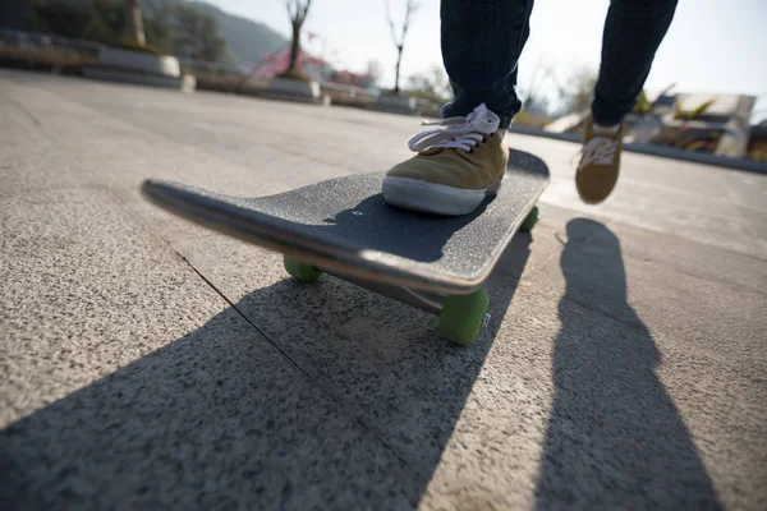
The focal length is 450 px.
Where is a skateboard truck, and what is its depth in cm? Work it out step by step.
Pixel: (445, 307)
Edges: (284, 263), (488, 322)
Span in pixels = sqrt((488 - 284)^2 + (322 - 263)^2) = 212 px
True span: about 19.0 cm
Distance = focal length * true span / span in pixels = 450 * 19.0 / 212 = 40.3 cm
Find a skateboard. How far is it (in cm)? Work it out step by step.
Pixel: (376, 238)
Edges: (142, 192), (503, 249)
Span in pixels = sqrt((503 - 142)^2 + (249 - 192)^2) = 365 px
True span: about 32.7 cm
Distance = focal length * true span / span in pixels = 450 * 32.7 / 365 = 40.3 cm
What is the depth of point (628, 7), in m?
0.747
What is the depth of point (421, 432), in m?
0.315
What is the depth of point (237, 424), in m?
0.303
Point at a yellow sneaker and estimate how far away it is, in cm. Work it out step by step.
Pixel: (450, 166)
Edges: (391, 205), (505, 130)
Span in pixels = sqrt((505 - 391)^2 + (205 - 130)^2) = 136 px
True span: about 16.3 cm
Distance = focal length * true span / span in pixels = 450 * 16.3 / 136 = 53.9 cm
